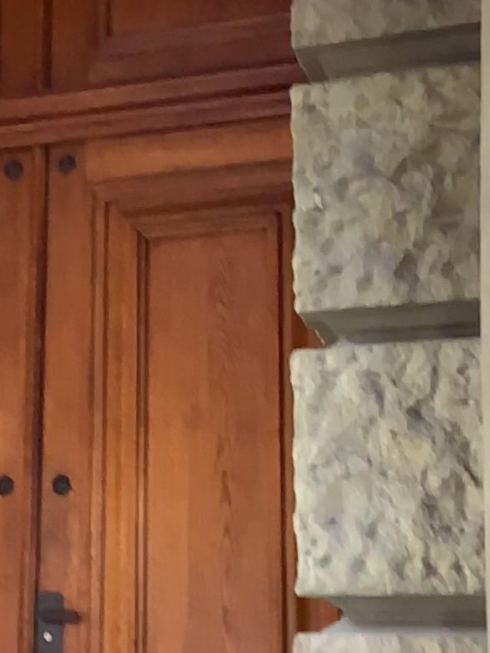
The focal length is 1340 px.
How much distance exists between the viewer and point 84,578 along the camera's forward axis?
417 cm

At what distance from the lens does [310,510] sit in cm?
238

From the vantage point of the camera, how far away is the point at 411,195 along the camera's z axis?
2.45 m

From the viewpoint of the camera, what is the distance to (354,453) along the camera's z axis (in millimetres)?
2377

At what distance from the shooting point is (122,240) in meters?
4.40

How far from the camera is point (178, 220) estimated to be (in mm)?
4353

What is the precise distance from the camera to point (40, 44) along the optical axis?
4638mm

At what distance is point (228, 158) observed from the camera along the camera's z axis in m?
4.35
